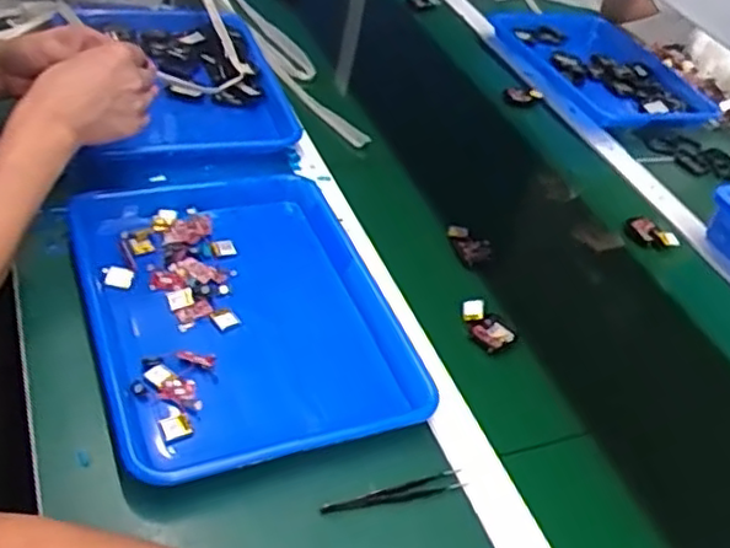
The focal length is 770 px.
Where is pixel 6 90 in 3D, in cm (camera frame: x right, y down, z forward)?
(-35.0, -18.0, 75.2)

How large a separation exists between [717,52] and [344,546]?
3.501 feet

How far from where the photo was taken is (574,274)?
61.88 inches

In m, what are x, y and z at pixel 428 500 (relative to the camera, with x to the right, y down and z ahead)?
(0.047, 0.169, 0.572)

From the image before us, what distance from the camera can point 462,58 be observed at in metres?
1.170

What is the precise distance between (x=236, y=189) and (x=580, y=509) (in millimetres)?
436

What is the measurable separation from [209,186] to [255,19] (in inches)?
15.89

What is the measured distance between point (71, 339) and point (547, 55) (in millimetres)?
857

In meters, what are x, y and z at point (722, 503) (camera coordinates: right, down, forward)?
(0.549, 0.352, 1.181)

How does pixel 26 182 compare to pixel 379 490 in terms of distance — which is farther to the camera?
pixel 26 182

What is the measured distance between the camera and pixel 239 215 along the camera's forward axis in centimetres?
76.6

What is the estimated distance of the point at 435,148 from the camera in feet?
6.828

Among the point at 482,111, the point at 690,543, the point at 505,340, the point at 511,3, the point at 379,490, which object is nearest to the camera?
the point at 379,490

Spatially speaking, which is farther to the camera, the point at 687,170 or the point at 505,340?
the point at 687,170

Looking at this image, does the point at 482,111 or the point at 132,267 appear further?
the point at 482,111

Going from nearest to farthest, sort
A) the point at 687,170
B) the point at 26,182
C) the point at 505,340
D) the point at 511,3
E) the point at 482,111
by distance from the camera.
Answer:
1. the point at 26,182
2. the point at 505,340
3. the point at 687,170
4. the point at 511,3
5. the point at 482,111

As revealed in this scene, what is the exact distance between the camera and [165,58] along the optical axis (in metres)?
0.954

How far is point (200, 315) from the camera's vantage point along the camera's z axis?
2.172ft

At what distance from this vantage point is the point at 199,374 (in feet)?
2.019

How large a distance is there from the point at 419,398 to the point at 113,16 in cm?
69.5

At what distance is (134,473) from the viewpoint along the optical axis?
0.518 m

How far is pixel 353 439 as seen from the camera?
22.44 inches

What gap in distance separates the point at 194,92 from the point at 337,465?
1.765 ft
